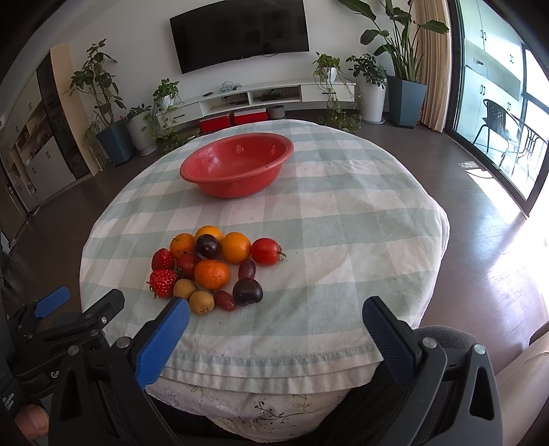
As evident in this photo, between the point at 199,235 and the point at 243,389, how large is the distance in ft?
0.584

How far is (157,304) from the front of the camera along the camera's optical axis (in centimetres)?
21.9

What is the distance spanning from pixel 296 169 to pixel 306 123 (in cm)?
28.2

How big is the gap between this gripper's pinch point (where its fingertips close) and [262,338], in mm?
80

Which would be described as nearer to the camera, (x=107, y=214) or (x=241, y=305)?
(x=241, y=305)

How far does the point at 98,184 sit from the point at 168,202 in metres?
2.506

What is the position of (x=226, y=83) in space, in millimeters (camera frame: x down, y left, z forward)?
(-1647, 516, 1749)

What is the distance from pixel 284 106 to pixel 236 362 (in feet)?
7.999

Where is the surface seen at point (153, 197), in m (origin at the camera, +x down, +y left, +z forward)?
(-0.084, 0.252, 0.380)

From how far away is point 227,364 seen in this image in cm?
16.5

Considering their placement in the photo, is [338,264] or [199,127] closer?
[338,264]

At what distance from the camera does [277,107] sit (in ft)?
6.135

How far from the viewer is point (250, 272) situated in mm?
227

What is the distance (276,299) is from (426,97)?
2.704m

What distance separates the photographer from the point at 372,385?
0.132 m

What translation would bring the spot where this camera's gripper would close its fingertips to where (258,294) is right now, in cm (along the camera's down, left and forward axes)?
(1.9, 1.7, 7.4)

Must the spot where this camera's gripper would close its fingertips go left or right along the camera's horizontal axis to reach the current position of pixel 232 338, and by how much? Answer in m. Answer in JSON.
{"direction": "left", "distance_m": 0.042}

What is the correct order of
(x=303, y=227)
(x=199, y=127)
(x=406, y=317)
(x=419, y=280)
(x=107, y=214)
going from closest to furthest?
1. (x=406, y=317)
2. (x=419, y=280)
3. (x=303, y=227)
4. (x=107, y=214)
5. (x=199, y=127)

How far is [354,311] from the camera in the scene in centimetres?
19.0

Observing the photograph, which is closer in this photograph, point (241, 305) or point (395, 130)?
point (241, 305)

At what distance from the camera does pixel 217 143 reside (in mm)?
389

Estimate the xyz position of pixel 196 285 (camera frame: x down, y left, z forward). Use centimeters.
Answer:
(5.5, 9.0, 22.6)

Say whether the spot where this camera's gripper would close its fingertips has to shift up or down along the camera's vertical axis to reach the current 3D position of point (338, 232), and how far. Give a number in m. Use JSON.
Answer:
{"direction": "up", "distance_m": 0.044}

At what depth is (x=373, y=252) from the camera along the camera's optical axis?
0.772ft

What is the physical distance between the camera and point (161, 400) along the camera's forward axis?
5.68 inches

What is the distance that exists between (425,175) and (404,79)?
44.97 inches

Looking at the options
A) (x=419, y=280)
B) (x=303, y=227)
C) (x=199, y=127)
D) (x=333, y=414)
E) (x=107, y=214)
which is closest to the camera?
(x=333, y=414)
